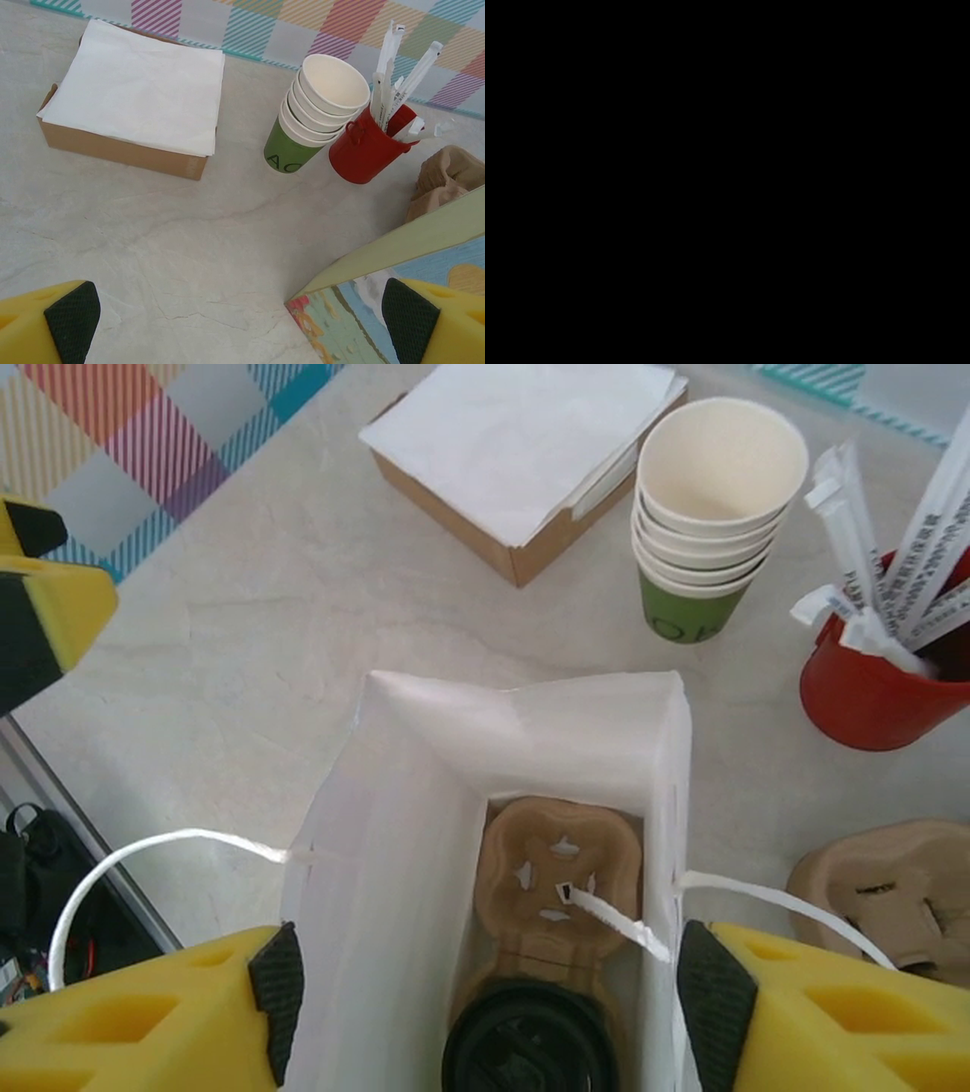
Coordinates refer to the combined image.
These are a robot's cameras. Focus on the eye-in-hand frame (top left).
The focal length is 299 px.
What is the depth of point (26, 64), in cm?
44.4
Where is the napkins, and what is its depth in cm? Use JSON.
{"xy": [144, 83], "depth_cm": 40.7}
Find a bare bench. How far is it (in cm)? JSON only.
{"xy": [189, 243], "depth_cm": 37.9}
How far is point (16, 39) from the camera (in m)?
0.462
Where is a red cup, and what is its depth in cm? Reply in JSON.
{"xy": [367, 147], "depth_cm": 44.3}
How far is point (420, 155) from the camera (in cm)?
60.0
